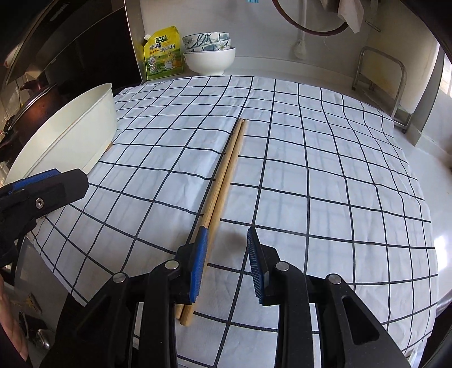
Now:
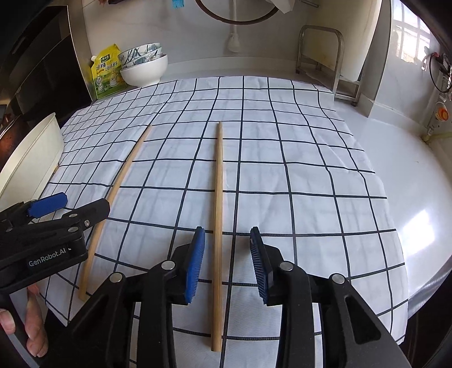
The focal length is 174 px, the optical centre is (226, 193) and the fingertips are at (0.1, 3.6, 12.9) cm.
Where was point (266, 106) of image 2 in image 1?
[341, 122]
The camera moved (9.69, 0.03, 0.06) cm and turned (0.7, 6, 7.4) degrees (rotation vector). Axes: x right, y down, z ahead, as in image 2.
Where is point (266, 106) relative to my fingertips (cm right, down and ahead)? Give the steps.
Same point in image 1: (341, 122)
Lens distortion: too large to triangulate
Depth by eye ≈ 24.7 cm
Right of the camera ≈ 6.3 cm
Down from the camera ≈ -13.8 cm
From the fingertips = (right, down, depth) - fingertips = (6.3, -13.8, 24.7) - (0.1, 3.6, 12.9) = (6.2, -17.4, 11.8) cm
Would the fingertips close on that exact spot? no
